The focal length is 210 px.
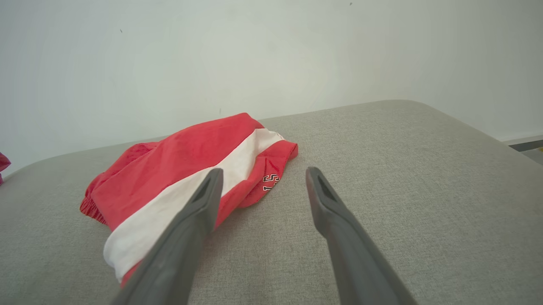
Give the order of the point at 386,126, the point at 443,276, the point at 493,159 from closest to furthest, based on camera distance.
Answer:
the point at 443,276
the point at 493,159
the point at 386,126

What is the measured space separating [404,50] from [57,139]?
3.596 ft

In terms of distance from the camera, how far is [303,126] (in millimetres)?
391

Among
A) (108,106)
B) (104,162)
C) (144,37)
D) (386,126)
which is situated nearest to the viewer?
(386,126)

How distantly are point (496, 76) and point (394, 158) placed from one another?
0.63 metres

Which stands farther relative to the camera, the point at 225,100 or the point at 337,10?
the point at 225,100

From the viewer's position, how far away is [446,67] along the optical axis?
1.839ft

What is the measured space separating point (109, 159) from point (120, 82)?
0.30m

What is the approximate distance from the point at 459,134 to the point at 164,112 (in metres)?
0.69

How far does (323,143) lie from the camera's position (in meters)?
0.32

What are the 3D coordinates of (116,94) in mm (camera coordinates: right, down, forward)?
(-451, -215, 589)

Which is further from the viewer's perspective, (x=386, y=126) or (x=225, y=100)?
(x=225, y=100)

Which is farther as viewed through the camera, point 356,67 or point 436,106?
point 436,106

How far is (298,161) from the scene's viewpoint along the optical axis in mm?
289

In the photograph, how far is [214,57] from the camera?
1.791 feet

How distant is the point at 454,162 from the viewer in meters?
0.25

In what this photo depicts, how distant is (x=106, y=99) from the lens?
23.41 inches

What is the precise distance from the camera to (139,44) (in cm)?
52.3

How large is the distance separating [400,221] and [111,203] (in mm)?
266

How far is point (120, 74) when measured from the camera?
560 millimetres

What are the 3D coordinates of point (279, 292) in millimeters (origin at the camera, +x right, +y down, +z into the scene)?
(6, 100, 166)

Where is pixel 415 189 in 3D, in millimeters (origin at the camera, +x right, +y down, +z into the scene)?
(156, 22, 223)

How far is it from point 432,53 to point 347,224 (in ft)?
2.31
